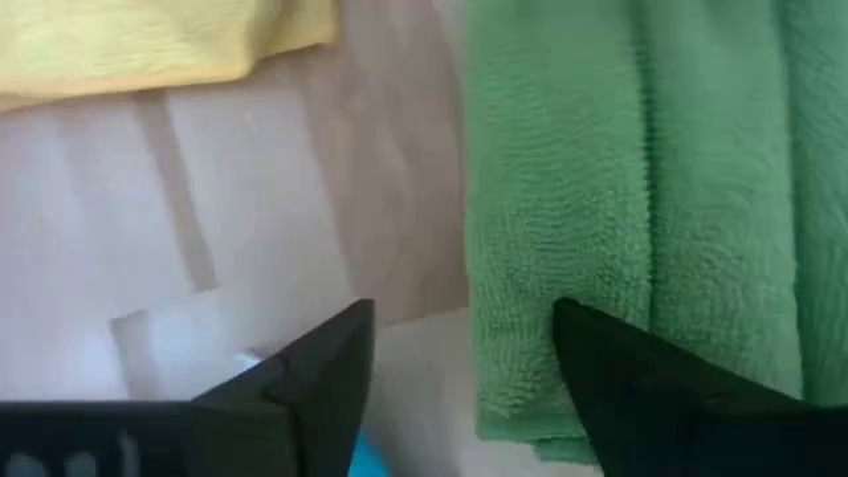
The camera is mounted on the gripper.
the green cloth at 657,106 sideways correction: Right: 4 cm
gripper translation to the yellow towel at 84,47: Left: 12 cm, up: 7 cm, forward: 5 cm
viewer distance to the green cloth at 657,106: 10 cm
